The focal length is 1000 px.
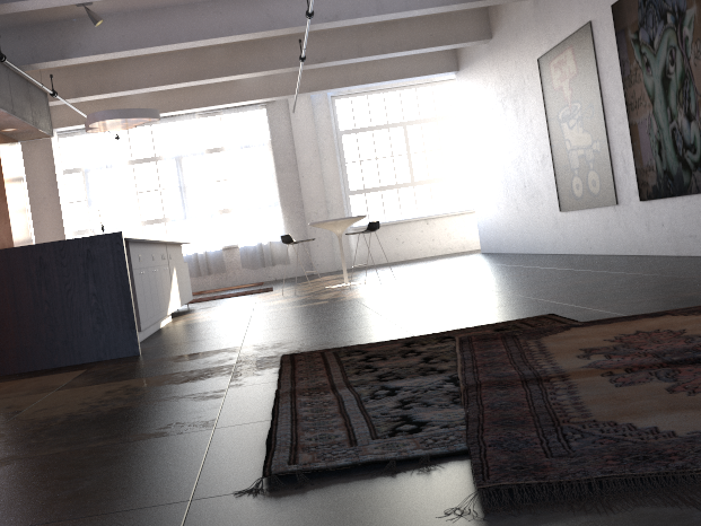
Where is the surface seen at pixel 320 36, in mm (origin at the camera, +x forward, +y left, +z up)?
(15808, 489, 3595)

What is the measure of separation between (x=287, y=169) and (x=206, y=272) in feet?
9.20

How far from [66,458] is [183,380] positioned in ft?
6.22

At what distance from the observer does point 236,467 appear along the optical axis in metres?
3.08

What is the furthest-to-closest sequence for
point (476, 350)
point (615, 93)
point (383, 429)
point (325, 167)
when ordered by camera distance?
1. point (325, 167)
2. point (615, 93)
3. point (476, 350)
4. point (383, 429)

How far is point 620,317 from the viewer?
5.42m

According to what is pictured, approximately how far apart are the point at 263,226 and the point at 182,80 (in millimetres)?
5970

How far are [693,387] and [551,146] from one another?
1084cm

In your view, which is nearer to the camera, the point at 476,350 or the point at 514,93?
the point at 476,350

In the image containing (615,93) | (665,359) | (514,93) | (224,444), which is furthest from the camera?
(514,93)

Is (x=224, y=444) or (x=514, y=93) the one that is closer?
(x=224, y=444)

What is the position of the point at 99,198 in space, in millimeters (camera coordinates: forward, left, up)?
(21071, 5340, 1383)

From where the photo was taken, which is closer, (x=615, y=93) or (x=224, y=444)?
(x=224, y=444)

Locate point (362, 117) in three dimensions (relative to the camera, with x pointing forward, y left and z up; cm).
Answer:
(2179, -26, 317)

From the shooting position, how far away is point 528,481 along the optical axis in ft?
7.59

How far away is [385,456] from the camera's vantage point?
9.33 feet

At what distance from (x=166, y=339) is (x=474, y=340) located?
4286mm

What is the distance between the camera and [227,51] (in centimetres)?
1570

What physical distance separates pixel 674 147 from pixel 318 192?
12.2 meters

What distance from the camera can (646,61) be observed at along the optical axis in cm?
1006

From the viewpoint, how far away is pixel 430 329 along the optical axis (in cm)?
641

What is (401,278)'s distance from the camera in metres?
13.8

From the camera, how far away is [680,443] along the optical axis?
2.51 m
